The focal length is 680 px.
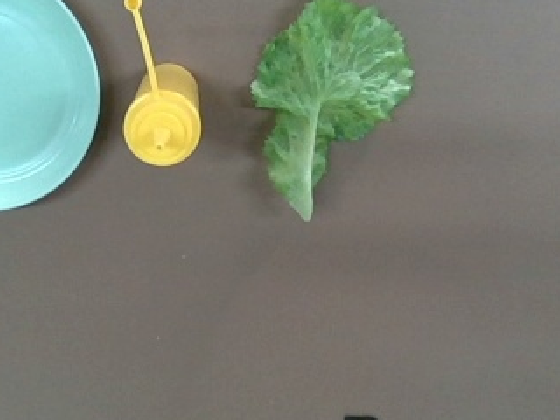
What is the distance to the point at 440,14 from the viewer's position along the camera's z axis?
54.6 centimetres

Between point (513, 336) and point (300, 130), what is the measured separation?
0.927 feet

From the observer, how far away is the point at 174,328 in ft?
1.994

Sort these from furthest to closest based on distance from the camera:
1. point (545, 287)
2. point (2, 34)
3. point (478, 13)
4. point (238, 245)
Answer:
point (545, 287), point (238, 245), point (478, 13), point (2, 34)

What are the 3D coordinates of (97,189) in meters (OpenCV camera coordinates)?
(-0.155, -0.017, 0.561)

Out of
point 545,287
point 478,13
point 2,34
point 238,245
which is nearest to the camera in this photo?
point 2,34

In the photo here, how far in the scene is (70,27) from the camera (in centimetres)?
49.7

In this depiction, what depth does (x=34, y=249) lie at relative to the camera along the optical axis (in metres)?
0.571

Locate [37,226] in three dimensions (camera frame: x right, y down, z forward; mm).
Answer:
(-209, 15, 565)

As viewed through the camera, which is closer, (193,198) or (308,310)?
(193,198)

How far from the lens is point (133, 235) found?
1.892ft

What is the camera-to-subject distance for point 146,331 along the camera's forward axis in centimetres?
60.6

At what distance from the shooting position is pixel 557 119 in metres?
0.583

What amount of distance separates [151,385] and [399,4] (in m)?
0.397

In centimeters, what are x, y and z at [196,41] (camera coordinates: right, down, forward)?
(-6.7, -13.5, 53.2)

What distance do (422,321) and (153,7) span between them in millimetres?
360

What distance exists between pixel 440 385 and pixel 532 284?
12.5 cm

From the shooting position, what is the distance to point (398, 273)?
613 millimetres

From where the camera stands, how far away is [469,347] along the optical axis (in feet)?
2.109

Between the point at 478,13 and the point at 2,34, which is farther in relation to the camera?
the point at 478,13

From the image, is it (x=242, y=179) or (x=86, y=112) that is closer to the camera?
(x=86, y=112)

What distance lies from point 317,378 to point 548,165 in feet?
0.898

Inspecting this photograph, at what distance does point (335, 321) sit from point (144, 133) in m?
0.294
